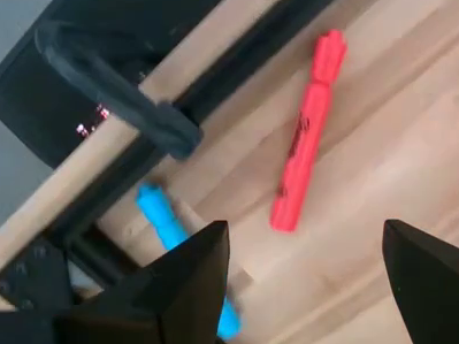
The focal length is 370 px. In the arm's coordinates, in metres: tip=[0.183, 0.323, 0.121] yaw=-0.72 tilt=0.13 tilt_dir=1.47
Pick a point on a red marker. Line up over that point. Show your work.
Red marker: at (307, 131)
Going straight down, the gripper lands at: (308, 159)
Error right in the image ~ 0.000 m
Error up in the image ~ 0.017 m
Image right, in the arm's axes = (cos(yaw), sin(yaw)) = (cos(-0.72), sin(-0.72)) = (0.752, -0.659)
Image up, in the arm's axes = (-sin(yaw), cos(yaw)) = (0.659, 0.752)
Move = error right * image right + error up * image up = 0.000 * (0.752, -0.659) + 0.017 * (0.659, 0.752) = (0.011, 0.013) m
Goal = tip + move = (0.183, 0.323) + (0.011, 0.013) = (0.194, 0.336) m
Length of the move = sqrt(0.011**2 + 0.013**2) = 0.017 m
Lined up before the move (within 0.02 m)? 0.017 < 0.02, so yes
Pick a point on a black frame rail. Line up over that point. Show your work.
Black frame rail: at (215, 91)
Going straight down, the gripper lands at: (308, 159)
Error right in the image ~ -0.054 m
Error up in the image ~ 0.040 m
Image right, in the arm's axes = (cos(yaw), sin(yaw)) = (cos(-0.72), sin(-0.72)) = (0.752, -0.659)
Image up, in the arm's axes = (-sin(yaw), cos(yaw)) = (0.659, 0.752)
Move = error right * image right + error up * image up = -0.054 * (0.752, -0.659) + 0.040 * (0.659, 0.752) = (-0.014, 0.066) m
Goal = tip + move = (0.183, 0.323) + (-0.014, 0.066) = (0.169, 0.389) m
Length of the move = sqrt((-0.014)**2 + 0.066**2) = 0.067 m
Lined up before the move (within 0.02 m)? 0.067 >= 0.02, so no
